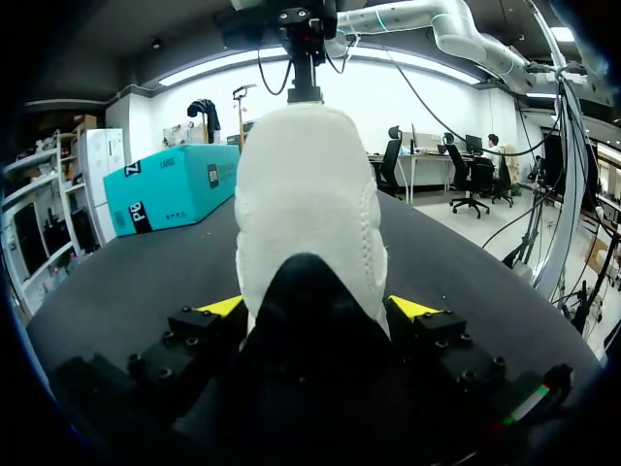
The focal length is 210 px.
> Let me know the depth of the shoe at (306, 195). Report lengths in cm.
6.3 centimetres
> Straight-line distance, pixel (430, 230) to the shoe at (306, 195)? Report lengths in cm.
23.9 centimetres
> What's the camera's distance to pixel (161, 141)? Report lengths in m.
2.695 metres
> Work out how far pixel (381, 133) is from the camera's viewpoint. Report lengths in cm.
302.0 centimetres
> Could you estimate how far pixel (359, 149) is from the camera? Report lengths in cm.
6.4 centimetres
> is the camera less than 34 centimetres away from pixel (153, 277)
yes
